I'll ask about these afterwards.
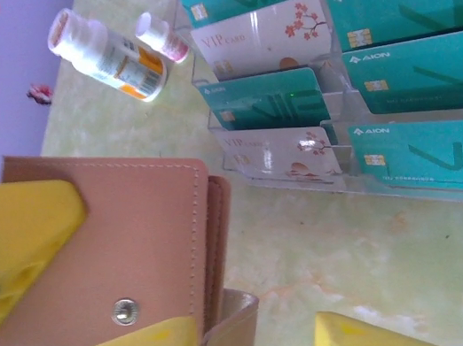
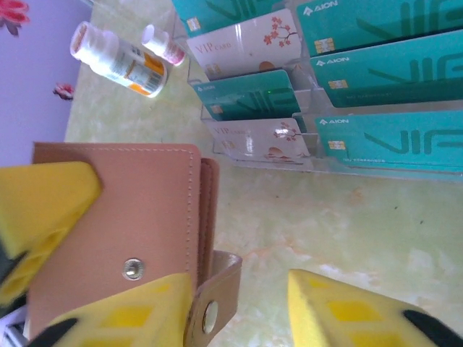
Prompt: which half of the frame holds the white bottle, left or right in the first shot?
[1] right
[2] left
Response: [2]

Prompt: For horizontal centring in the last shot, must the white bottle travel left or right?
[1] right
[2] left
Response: [1]

